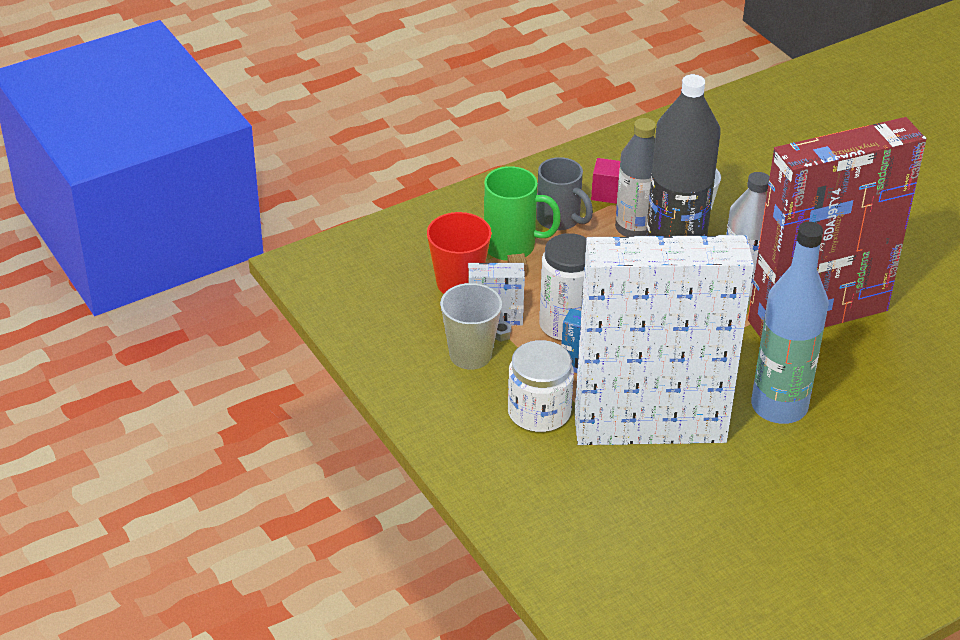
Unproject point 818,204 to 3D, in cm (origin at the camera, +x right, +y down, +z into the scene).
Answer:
(44.1, -15.0, 232.3)

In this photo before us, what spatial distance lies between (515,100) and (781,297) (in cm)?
199.7

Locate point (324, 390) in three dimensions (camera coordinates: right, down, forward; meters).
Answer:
(-0.299, 0.136, 3.437)

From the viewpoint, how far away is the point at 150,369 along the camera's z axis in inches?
136.76

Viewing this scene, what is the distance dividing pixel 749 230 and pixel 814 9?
6.072ft

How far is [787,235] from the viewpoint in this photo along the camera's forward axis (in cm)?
234.1

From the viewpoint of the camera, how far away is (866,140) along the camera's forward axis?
231.1 centimetres

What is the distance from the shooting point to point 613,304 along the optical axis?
215.6cm

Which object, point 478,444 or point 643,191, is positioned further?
point 643,191

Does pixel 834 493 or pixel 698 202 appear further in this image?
pixel 698 202

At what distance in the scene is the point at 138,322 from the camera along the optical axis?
140.65 inches

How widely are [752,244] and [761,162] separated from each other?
1.165 feet

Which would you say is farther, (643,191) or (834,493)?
(643,191)

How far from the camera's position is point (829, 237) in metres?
2.374

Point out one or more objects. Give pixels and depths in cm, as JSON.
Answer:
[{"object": "cup", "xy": [471, 323], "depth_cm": 235.2}, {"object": "bottle", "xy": [635, 180], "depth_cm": 256.0}]

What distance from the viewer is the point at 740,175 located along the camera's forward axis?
2.748 metres

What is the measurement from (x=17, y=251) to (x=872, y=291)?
6.443 feet

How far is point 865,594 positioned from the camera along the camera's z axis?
84.48 inches
